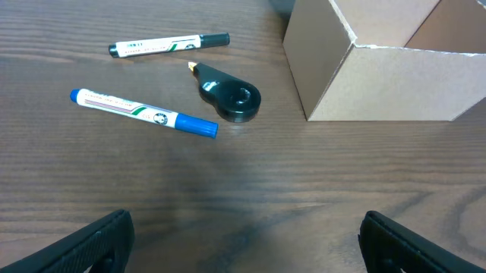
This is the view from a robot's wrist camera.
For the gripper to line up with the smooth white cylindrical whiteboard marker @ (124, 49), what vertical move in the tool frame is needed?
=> up by 40 mm
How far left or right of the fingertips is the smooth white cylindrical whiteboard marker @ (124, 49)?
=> left by 132 mm
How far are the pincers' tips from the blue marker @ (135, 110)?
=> 174 mm
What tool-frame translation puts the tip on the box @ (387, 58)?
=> right by 115 mm, then up by 43 mm, then forward by 134 mm
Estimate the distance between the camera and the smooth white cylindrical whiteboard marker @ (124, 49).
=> 268 mm
